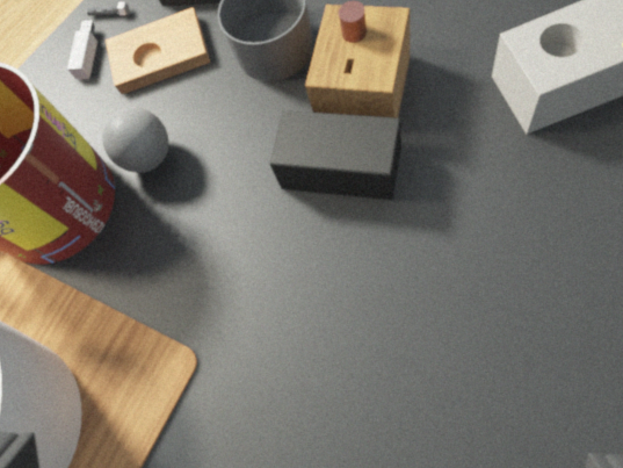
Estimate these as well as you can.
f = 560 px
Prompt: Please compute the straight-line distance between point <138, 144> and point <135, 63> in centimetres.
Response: 10

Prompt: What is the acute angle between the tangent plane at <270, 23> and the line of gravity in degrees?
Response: 90

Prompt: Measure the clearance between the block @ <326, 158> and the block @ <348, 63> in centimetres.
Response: 1

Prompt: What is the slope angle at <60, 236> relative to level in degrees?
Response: 88

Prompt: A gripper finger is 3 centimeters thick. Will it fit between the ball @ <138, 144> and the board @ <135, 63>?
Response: yes

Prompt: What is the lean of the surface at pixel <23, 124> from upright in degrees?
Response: 1

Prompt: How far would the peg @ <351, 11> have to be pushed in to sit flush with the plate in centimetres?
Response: 2

